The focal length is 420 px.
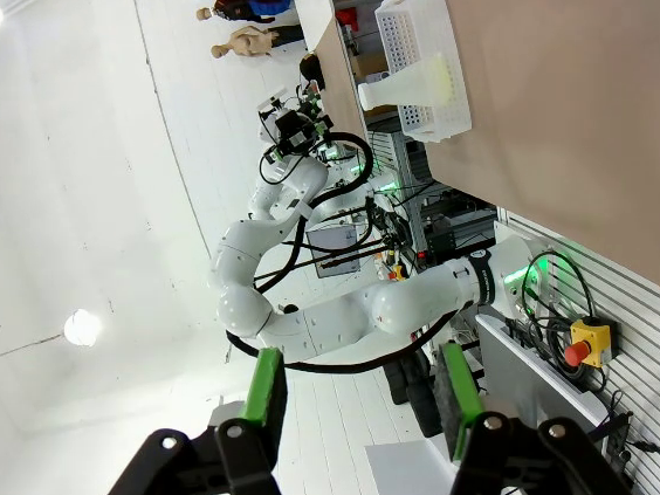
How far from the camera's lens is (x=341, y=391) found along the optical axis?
3721mm

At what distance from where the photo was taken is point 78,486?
301.3 centimetres

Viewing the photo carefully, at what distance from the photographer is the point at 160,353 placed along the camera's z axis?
4911 mm

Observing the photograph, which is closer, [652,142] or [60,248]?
[652,142]

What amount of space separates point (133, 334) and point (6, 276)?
71.87 inches

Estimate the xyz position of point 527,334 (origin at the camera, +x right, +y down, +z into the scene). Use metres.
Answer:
(0.500, 0.219, 0.985)

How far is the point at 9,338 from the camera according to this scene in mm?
4052

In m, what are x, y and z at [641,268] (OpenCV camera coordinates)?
(0.356, 0.023, 0.393)

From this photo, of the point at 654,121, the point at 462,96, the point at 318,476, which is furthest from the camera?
the point at 318,476

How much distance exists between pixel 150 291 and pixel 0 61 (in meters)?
3.32

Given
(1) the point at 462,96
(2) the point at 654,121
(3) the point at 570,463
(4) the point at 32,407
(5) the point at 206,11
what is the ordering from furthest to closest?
(4) the point at 32,407 → (5) the point at 206,11 → (1) the point at 462,96 → (2) the point at 654,121 → (3) the point at 570,463

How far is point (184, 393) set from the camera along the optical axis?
4.22m

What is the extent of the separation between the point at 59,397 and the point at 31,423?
525 mm

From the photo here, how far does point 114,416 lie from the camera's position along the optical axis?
3.93 metres

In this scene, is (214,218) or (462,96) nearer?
(462,96)

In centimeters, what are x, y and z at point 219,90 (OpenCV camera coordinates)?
(-116.0, -163.6, 413.6)

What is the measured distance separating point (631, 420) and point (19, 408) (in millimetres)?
5577

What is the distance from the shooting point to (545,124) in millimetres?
509

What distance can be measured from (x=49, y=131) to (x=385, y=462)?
454.0 centimetres

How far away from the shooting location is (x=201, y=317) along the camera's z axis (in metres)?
4.99

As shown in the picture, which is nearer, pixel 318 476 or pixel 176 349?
pixel 318 476

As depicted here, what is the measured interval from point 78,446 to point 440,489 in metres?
4.00

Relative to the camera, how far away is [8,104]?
3.56 m
